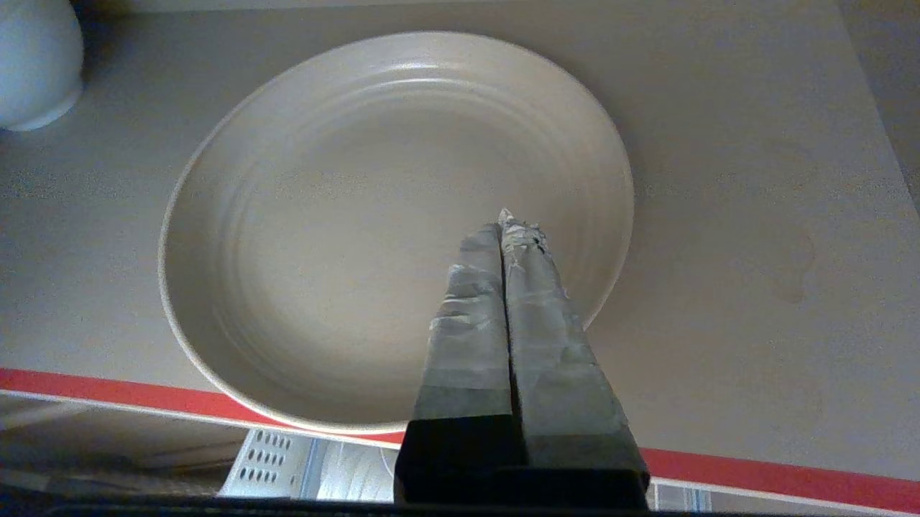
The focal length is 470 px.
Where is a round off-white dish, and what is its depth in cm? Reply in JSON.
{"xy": [420, 130], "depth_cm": 24.5}
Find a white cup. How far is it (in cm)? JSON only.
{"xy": [39, 27], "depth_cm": 25.6}
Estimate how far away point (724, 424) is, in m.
0.17
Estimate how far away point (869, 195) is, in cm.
19.9
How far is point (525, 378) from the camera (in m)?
0.08
